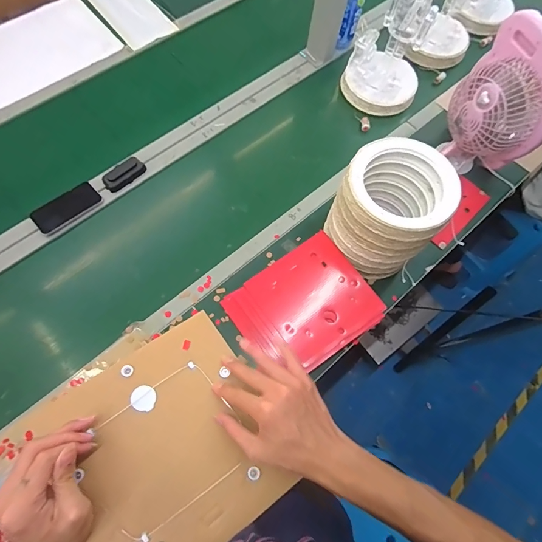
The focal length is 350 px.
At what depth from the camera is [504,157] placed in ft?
2.945

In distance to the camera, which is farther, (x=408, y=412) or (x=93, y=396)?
(x=408, y=412)

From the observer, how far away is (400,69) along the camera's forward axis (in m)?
0.998

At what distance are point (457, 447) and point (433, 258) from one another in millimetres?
946

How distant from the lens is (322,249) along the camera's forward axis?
2.547 ft

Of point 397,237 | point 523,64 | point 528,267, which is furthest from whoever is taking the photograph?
point 528,267

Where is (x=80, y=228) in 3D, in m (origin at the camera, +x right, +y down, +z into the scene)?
(-0.455, -0.098, 0.817)

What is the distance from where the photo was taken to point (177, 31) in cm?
109.1

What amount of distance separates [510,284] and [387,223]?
1.461 m

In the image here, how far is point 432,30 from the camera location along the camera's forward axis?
43.53 inches

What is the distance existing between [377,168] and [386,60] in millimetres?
476

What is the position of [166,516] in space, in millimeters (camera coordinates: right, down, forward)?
(-104, 245, 326)

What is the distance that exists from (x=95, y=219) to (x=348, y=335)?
2.140 feet

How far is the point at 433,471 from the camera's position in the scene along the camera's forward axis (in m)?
1.320

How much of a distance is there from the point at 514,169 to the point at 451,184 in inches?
19.35

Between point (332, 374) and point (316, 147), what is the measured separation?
93.1 cm

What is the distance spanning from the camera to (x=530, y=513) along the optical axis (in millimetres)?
1250

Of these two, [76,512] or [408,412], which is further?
[408,412]

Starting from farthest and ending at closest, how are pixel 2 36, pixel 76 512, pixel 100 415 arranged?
pixel 2 36 → pixel 100 415 → pixel 76 512

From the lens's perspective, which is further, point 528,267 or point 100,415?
point 528,267

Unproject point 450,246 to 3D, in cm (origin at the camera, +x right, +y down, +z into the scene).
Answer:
(43.9, -5.5, 86.3)

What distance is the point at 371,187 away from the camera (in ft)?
2.630

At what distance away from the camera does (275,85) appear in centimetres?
103.8
